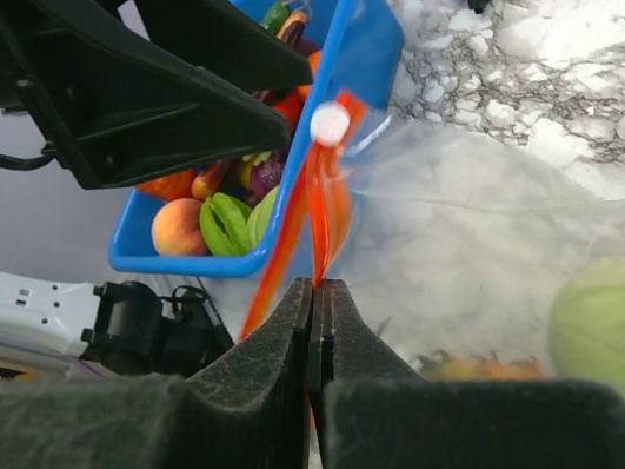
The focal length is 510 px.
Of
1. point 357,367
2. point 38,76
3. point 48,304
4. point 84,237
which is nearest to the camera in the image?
point 357,367

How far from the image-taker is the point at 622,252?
34.6 centimetres

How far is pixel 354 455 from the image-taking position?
0.031 m

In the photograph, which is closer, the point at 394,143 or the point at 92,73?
the point at 92,73

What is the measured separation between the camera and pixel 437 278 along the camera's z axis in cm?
44.4

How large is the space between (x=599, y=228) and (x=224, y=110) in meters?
0.301

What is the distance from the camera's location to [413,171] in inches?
20.14

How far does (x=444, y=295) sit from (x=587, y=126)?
0.182 meters

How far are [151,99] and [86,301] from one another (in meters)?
0.384

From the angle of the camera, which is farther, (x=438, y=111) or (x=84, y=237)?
(x=84, y=237)

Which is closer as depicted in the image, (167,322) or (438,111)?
(438,111)

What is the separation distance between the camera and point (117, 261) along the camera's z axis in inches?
23.25

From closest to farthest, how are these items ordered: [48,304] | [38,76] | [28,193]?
[38,76]
[48,304]
[28,193]

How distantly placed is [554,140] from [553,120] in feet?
0.069

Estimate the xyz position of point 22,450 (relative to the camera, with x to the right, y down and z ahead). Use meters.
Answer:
(-0.018, 0.013, 0.032)

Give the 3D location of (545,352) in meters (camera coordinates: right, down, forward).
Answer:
(0.167, 0.085, 0.356)

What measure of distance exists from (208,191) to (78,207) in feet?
0.961

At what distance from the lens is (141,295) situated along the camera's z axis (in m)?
0.552

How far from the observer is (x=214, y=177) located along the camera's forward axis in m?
0.583

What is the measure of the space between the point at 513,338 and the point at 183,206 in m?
0.377

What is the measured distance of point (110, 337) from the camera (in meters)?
0.515

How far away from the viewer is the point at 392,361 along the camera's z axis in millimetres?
85

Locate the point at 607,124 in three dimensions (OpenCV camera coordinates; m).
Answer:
(0.236, -0.088, 0.390)
